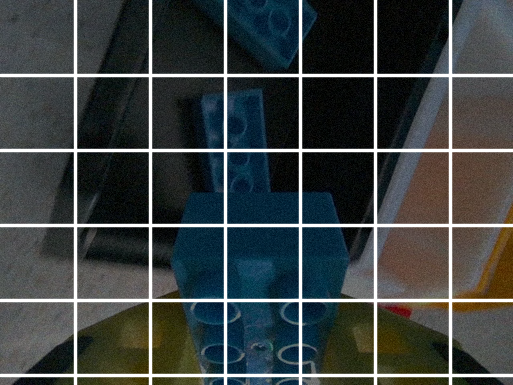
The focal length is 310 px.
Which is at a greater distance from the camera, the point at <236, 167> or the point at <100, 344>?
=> the point at <236, 167>
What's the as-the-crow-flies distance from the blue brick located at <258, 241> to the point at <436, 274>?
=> 0.206 m
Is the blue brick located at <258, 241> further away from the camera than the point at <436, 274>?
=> no
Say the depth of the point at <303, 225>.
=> 0.066 m
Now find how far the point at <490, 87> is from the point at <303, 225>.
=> 0.220 m
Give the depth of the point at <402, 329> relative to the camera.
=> 0.067 m
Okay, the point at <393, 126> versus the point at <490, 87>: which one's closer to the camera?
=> the point at <393, 126>
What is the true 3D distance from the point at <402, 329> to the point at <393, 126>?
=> 0.096 m
